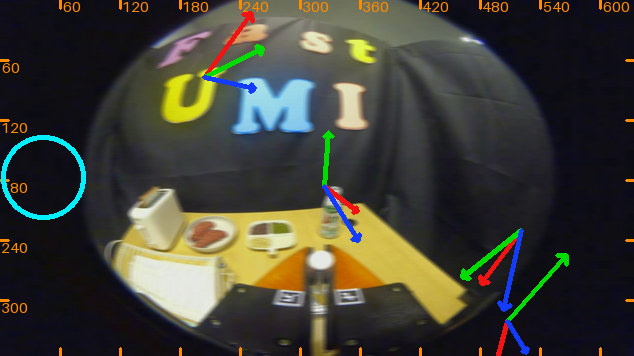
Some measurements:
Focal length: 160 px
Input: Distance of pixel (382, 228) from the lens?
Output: 578 millimeters
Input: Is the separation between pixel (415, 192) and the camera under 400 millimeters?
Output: No
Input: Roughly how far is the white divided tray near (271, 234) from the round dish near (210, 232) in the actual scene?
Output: 226 millimeters
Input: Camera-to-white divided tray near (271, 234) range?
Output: 487 millimeters
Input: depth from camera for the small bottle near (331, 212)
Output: 468 millimeters
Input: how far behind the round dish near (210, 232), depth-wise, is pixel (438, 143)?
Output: 215 millimeters
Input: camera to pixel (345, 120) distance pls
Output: 761 millimeters
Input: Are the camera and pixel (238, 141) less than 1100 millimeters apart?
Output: Yes
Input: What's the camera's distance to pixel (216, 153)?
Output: 608 millimeters
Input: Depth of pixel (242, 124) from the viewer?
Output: 613 millimeters
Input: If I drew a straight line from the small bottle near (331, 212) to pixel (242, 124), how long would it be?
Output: 567 millimeters
